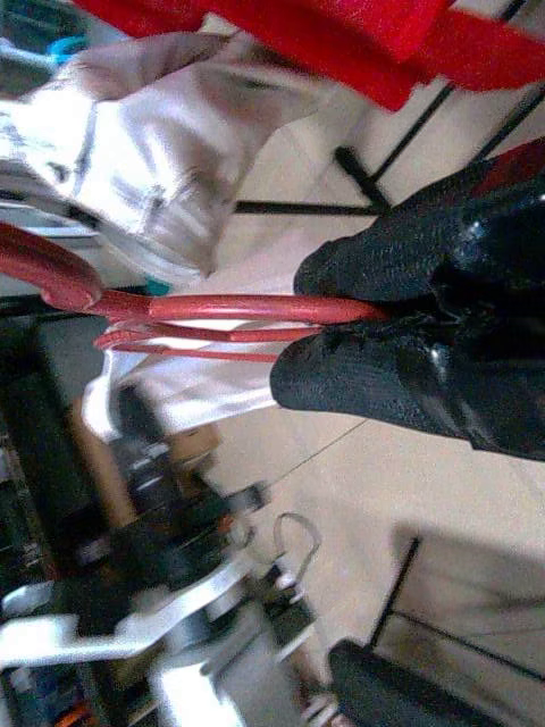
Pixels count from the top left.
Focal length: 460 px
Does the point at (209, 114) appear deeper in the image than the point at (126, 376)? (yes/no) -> yes
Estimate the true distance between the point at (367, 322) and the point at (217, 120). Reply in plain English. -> The distance is about 18.0 in.
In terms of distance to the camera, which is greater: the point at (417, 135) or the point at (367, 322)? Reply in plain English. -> Looks like the point at (417, 135).
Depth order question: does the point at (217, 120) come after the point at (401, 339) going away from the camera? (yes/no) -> yes
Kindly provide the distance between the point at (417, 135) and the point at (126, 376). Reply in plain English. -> approx 36.8 in
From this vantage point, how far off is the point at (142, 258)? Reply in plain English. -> Depth: 24.1 in.
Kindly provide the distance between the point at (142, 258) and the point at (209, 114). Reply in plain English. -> Just about 9.0 in.
